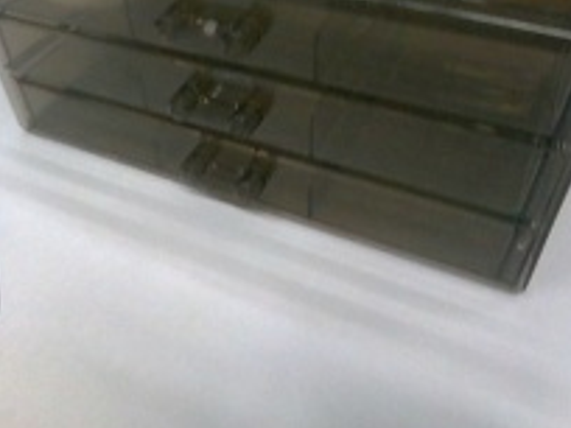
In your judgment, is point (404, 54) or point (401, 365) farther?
point (401, 365)

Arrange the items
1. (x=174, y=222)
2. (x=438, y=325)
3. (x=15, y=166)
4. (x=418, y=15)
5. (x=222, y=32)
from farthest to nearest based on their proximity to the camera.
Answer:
(x=15, y=166) > (x=174, y=222) > (x=438, y=325) > (x=222, y=32) > (x=418, y=15)

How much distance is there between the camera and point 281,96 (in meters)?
0.207

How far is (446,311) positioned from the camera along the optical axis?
0.225 m

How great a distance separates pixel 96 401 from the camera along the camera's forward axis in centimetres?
20.1

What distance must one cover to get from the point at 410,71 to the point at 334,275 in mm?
86

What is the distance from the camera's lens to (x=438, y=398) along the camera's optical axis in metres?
0.204

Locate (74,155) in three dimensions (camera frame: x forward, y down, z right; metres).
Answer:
(0.278, -0.028, -0.100)

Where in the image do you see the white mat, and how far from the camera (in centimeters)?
(225, 393), 20.4 centimeters

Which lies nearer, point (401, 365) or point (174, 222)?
point (401, 365)

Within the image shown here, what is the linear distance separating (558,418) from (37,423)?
0.539 ft

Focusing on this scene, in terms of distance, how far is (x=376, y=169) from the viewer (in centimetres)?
21.3

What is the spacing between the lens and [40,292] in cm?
22.9

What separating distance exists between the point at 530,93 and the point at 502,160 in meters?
0.025

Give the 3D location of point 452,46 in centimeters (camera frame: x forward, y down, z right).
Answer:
(17.0, -4.7, 4.6)

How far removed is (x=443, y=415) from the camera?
200 mm

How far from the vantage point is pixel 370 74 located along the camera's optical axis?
18.7cm

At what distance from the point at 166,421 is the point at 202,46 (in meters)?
0.125
